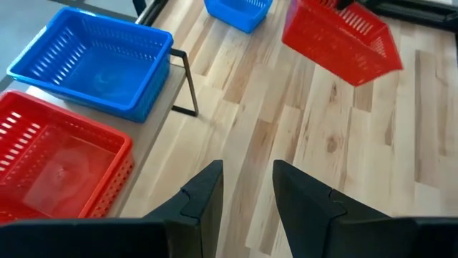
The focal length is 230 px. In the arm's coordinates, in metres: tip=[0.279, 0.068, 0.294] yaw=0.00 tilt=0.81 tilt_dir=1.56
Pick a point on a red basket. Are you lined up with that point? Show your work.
Red basket: at (67, 160)
Spot straight below the gripper: (235, 224)
Gap right in the picture ≈ -0.206 m
Gap up in the picture ≈ 0.058 m
Picture right, in the arm's axes = (cos(yaw), sin(yaw)) = (cos(0.00), sin(0.00)) = (1.000, 0.000)
Picture up, in the arm's axes = (-sin(yaw), cos(yaw)) = (0.000, 1.000)
Move = gap right × picture right + gap up × picture up = -0.206 × (1.000, 0.000) + 0.058 × (0.000, 1.000) = (-0.206, 0.058) m
Target = tip + move = (0.279, 0.068) + (-0.206, 0.058) = (0.073, 0.126) m
Distance to move = √((-0.206)² + 0.058²) = 0.214 m
Lined up (within 0.02 m)? 0.214 ≥ 0.02, so no
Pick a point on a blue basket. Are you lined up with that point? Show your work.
Blue basket: at (94, 58)
Spot straight below the gripper: (235, 224)
Gap right in the picture ≈ -0.204 m
Gap up in the picture ≈ 0.206 m
Picture right, in the arm's axes = (cos(yaw), sin(yaw)) = (cos(0.00), sin(0.00)) = (1.000, 0.000)
Picture up, in the arm's axes = (-sin(yaw), cos(yaw)) = (0.000, 1.000)
Move = gap right × picture right + gap up × picture up = -0.204 × (1.000, 0.000) + 0.206 × (0.000, 1.000) = (-0.204, 0.206) m
Target = tip + move = (0.279, 0.068) + (-0.204, 0.206) = (0.075, 0.274) m
Distance to move = √((-0.204)² + 0.206²) = 0.290 m
Lined up (within 0.02 m)? 0.290 ≥ 0.02, so no
